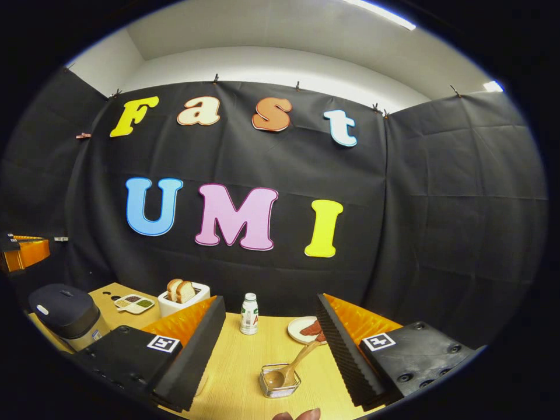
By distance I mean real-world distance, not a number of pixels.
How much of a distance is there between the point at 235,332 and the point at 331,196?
0.808 m

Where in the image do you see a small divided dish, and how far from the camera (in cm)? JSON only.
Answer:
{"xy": [134, 303], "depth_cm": 51.9}

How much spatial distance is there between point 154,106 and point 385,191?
56.20 inches

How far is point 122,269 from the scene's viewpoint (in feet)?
2.105

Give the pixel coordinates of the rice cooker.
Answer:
(65, 315)

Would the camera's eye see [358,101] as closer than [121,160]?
No

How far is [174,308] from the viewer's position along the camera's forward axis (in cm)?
43.5

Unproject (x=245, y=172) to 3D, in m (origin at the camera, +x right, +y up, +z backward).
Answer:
(-0.158, 0.201, -0.852)

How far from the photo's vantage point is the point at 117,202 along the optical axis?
25.48 inches

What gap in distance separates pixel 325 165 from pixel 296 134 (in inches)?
9.70

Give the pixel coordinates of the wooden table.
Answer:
(240,373)

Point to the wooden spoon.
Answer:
(298,359)

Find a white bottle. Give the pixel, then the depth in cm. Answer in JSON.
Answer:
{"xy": [248, 314], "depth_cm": 52.8}

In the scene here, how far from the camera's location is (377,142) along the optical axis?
1003 mm

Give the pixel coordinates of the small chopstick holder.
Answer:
(280, 382)

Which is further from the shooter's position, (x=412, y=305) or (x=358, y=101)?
(x=358, y=101)

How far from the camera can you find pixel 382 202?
96.2 cm

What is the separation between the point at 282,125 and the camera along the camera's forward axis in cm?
92.0

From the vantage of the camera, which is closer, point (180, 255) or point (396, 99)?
point (180, 255)

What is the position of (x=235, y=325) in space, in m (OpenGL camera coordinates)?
(-0.165, -0.506, -0.579)

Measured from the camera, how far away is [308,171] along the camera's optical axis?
2.975ft

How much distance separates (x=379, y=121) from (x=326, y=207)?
2.729 feet

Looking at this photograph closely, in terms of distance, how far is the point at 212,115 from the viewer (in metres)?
0.826
